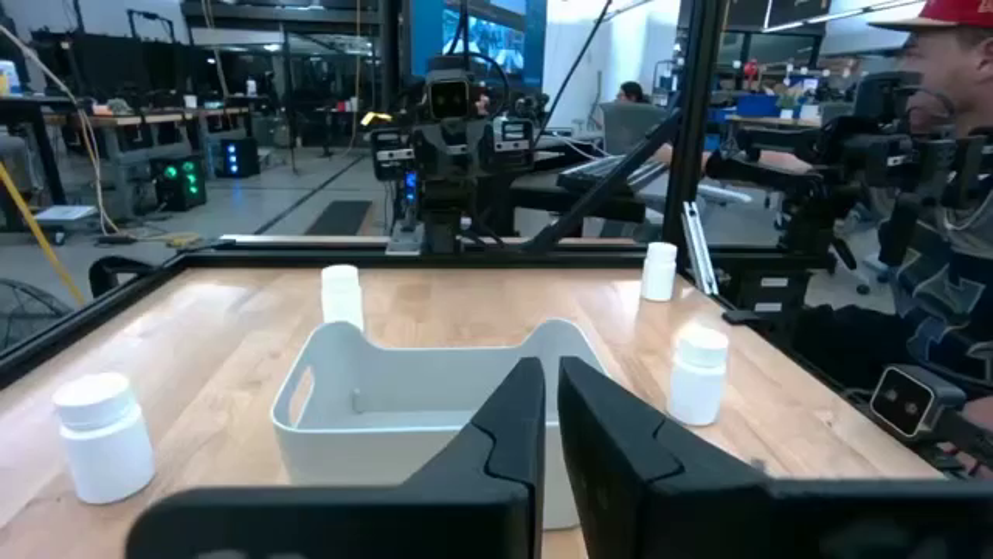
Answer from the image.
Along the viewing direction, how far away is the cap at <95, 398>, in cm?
The camera is 29.2 centimetres from the cap at <95, 398>.
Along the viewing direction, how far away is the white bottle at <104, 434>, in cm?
The camera is 29.6 centimetres from the white bottle at <104, 434>.
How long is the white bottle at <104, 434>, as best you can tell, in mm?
About 80 millimetres.
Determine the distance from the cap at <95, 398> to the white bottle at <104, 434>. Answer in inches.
~0.9 inches
